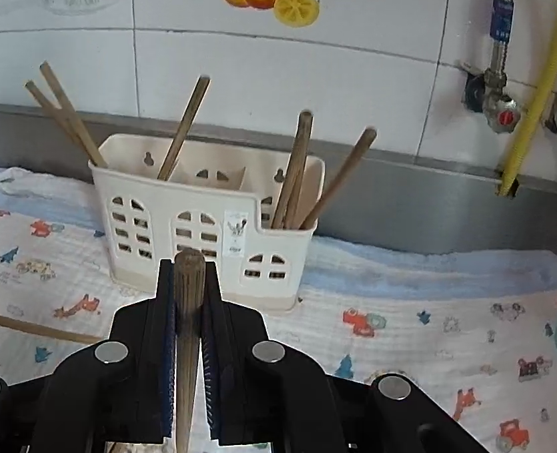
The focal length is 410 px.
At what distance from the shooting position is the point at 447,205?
1.489 feet

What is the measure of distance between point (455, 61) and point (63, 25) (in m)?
0.445

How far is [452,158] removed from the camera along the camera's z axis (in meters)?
0.448

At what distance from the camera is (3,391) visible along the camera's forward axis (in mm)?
61

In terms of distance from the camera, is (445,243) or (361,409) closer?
(361,409)

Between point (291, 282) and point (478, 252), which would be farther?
point (478, 252)

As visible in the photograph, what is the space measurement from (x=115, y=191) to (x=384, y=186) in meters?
0.284

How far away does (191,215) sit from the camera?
32.6cm

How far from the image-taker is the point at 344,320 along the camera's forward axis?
403 mm

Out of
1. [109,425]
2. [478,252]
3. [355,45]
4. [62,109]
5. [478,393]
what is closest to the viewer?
[109,425]

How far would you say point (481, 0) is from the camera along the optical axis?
337mm

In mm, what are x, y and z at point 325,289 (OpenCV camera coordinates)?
(52, 66, 433)

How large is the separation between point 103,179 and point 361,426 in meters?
0.302

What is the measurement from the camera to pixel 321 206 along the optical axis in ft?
1.011

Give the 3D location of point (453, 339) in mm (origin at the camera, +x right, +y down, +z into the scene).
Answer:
(186, 119, 391)

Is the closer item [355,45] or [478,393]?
[478,393]

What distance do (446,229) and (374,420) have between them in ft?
1.450

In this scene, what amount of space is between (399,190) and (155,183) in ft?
0.892

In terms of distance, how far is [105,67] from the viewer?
16.53 inches

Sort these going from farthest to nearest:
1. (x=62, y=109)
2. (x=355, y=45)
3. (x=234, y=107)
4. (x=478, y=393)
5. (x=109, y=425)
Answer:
(x=234, y=107), (x=355, y=45), (x=478, y=393), (x=62, y=109), (x=109, y=425)

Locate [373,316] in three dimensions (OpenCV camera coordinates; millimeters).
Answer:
(100, 93, 410)

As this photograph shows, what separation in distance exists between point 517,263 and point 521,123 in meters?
0.178

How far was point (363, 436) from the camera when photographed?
0.076 metres
